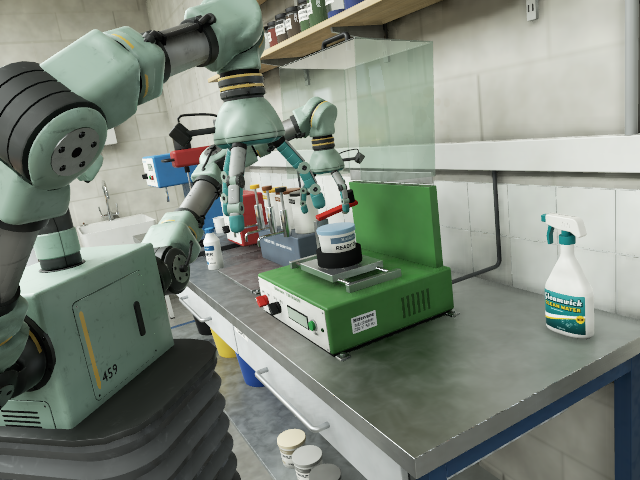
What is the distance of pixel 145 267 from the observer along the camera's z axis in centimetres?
88.9

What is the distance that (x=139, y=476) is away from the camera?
719 millimetres

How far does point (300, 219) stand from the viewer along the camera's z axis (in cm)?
181.0

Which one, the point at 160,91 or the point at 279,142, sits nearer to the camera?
the point at 160,91

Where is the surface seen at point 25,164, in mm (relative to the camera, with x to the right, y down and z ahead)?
(-259, -66, 441)

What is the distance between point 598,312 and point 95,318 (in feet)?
3.635

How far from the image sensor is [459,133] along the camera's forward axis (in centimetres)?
150.0

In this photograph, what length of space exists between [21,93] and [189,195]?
0.720 meters

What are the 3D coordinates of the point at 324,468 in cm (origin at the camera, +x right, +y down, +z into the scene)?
(1.5, 74.8, 164.1)

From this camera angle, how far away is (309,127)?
1.289m

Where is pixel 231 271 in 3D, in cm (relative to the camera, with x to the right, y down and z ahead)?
(-35.1, 12.5, 199.1)

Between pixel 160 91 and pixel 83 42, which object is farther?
pixel 160 91

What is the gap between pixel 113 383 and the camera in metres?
0.792

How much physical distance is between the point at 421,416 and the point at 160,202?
13.565ft

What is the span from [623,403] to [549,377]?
1.067ft

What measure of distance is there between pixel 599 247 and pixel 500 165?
32.7 centimetres

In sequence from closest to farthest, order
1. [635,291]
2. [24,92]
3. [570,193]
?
[24,92]
[635,291]
[570,193]

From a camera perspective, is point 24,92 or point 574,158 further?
point 574,158

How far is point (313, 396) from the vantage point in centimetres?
116.2

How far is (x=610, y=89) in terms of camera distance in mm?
1087

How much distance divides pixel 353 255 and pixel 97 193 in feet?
12.050

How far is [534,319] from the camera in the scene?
1220mm

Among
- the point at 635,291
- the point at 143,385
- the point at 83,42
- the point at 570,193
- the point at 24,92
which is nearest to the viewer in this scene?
the point at 24,92
